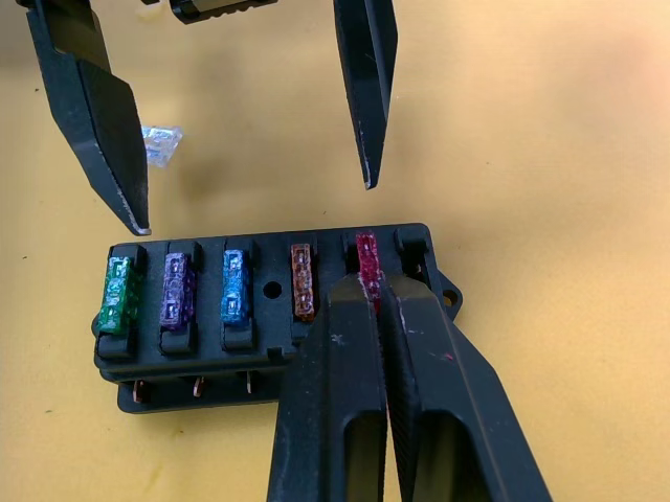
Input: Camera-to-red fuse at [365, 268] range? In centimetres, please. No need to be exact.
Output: 10 cm
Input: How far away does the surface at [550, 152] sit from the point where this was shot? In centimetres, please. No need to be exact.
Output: 16 cm
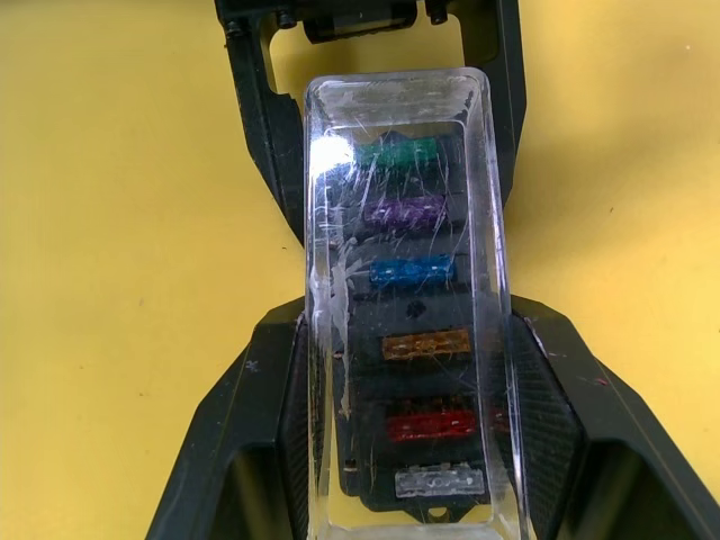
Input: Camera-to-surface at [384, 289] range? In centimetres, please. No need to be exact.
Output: 9 cm
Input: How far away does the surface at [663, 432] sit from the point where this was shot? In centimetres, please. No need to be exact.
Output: 6 cm
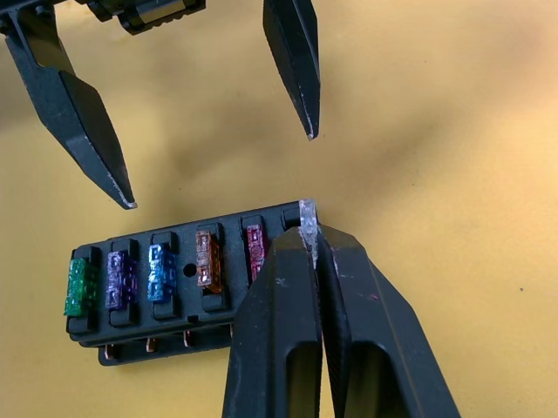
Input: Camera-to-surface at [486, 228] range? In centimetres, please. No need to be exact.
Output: 14 cm
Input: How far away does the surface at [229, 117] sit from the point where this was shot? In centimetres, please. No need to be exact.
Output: 17 cm
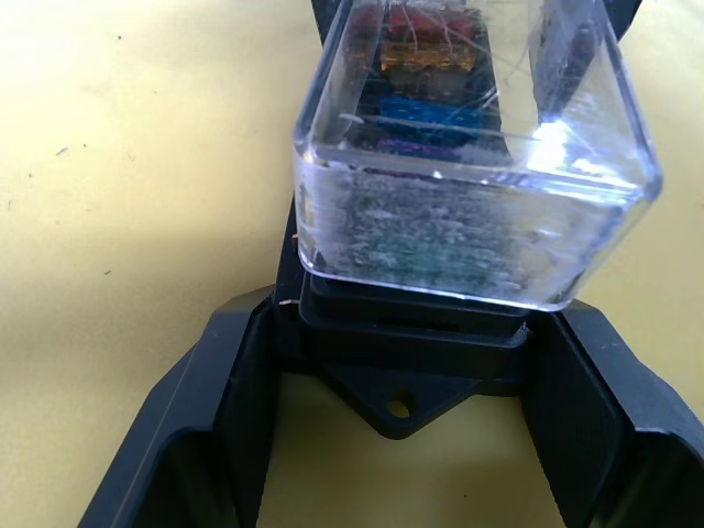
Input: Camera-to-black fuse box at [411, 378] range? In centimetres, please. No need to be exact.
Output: 8 cm
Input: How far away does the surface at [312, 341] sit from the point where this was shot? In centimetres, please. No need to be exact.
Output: 8 cm
